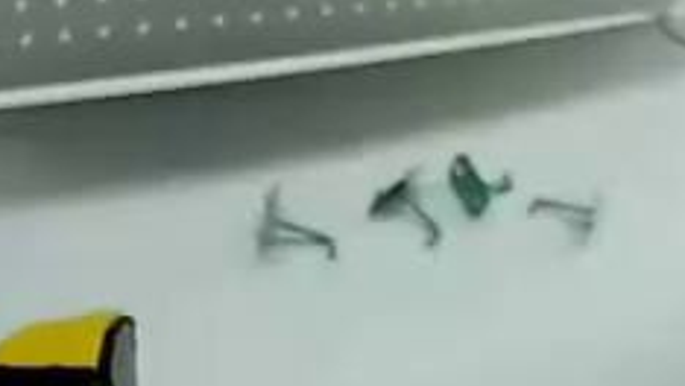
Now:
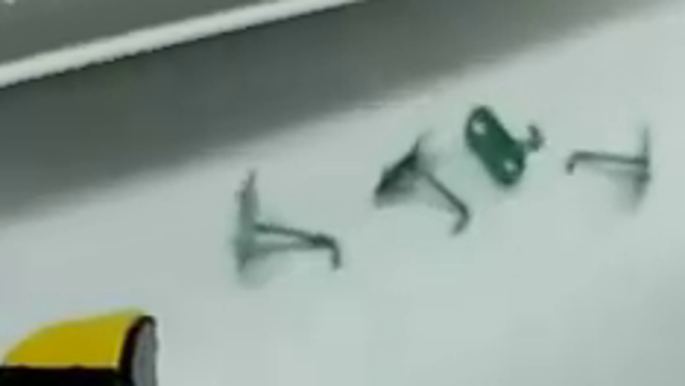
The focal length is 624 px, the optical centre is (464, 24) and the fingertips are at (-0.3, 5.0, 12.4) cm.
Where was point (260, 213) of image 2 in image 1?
[281, 212]
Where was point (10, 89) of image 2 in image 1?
[94, 100]
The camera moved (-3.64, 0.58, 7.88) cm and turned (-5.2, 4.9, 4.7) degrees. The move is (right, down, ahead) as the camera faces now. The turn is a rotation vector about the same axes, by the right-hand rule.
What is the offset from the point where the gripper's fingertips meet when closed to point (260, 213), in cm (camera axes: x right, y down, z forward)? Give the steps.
Match in image 1: (281, 212)
Lens distortion: too large to triangulate
Depth ≈ 24.7 cm
Right of the camera ≈ -8.7 cm
Down from the camera ≈ 8.0 cm
From the fingertips = (right, down, depth) − fingertips = (-8.7, 8.0, 24.7) − (-0.3, 5.0, 12.4) = (-8.4, 3.0, 12.3) cm
Is that point where the fingertips would close? no
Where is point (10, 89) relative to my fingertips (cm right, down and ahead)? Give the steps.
Match in image 1: (94, 100)
Lens distortion: too large to triangulate
Depth ≈ 25.3 cm
Right of the camera ≈ -23.0 cm
Down from the camera ≈ 3.3 cm
From the fingertips = (right, down, depth) − fingertips = (-23.0, 3.3, 25.3) − (-0.3, 5.0, 12.4) = (-22.7, -1.7, 12.9) cm
Is that point where the fingertips would close? no
